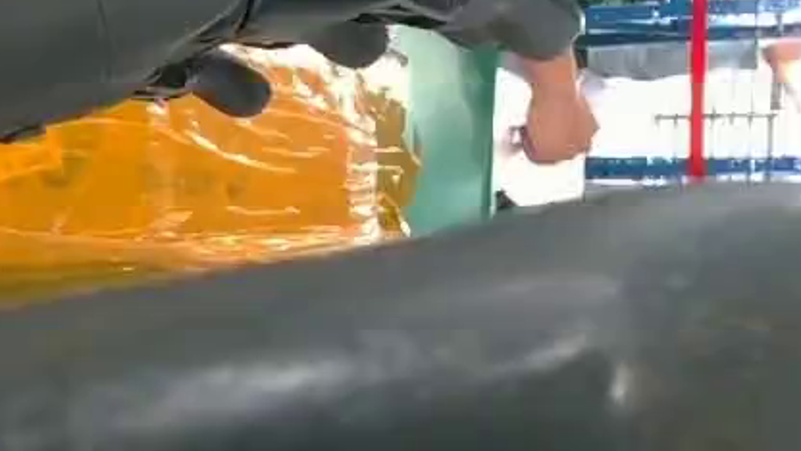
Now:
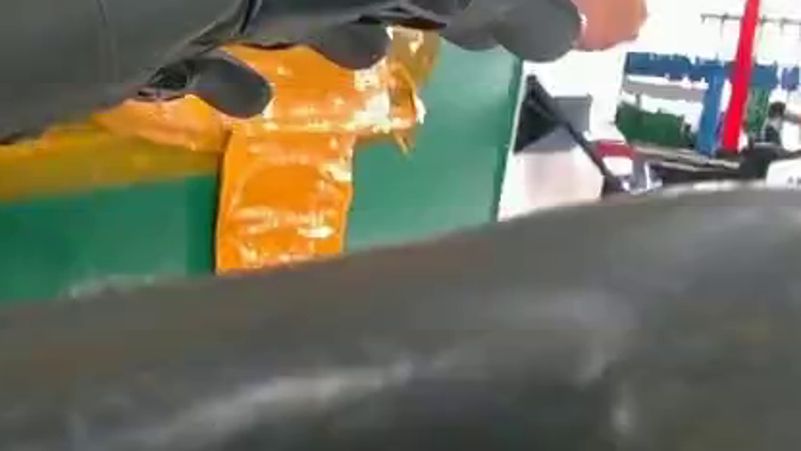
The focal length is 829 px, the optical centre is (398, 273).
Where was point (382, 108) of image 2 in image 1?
[372, 233]
